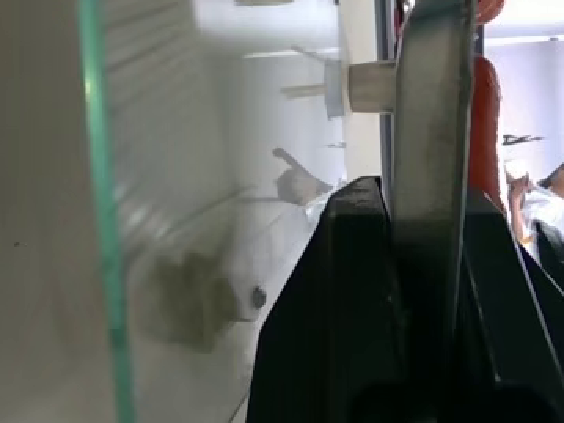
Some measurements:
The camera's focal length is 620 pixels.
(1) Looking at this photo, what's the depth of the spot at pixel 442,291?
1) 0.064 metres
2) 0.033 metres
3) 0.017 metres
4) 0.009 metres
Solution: 1
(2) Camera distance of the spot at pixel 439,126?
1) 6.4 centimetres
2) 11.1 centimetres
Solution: 1
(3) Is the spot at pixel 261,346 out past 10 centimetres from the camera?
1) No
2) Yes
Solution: 1
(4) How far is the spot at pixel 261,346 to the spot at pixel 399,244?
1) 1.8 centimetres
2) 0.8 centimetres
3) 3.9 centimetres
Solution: 1
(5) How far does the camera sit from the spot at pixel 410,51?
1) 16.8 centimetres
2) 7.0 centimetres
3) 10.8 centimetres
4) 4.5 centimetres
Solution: 2
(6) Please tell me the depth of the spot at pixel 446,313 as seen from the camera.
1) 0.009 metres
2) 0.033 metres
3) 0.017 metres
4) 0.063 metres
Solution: 4
